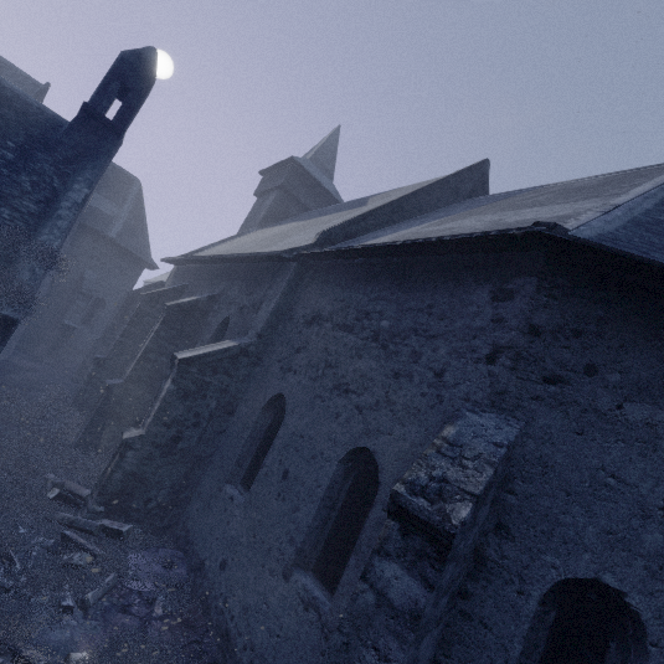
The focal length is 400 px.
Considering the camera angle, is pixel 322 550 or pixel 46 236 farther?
pixel 46 236

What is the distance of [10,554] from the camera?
6359 mm

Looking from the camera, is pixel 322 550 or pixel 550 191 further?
pixel 550 191

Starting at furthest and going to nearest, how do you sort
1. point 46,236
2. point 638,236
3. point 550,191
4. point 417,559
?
1. point 46,236
2. point 550,191
3. point 638,236
4. point 417,559

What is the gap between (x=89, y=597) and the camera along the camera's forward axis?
6.19 metres

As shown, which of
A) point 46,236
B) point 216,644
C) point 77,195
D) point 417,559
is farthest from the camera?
point 77,195

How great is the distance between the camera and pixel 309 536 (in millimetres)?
5788

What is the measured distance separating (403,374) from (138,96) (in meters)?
14.8

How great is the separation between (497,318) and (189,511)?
296 inches

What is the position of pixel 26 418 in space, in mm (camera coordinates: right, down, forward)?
(-8870, 2553, 12014)

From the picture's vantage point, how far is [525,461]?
4.28 meters

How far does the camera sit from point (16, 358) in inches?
758

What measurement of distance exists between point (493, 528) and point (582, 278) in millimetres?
3096

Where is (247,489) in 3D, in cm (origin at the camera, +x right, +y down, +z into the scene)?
(-162, 307, 774)

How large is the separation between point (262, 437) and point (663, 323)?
6.86 meters

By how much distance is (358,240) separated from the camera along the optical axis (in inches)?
384

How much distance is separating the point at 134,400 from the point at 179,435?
169 inches

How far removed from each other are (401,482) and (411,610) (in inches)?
40.0

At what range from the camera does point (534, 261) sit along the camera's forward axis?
4931 mm

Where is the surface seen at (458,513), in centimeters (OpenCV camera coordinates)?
(110, 157, 334)

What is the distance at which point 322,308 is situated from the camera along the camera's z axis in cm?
837

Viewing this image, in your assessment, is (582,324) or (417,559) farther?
(582,324)

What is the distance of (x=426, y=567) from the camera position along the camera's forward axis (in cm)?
330
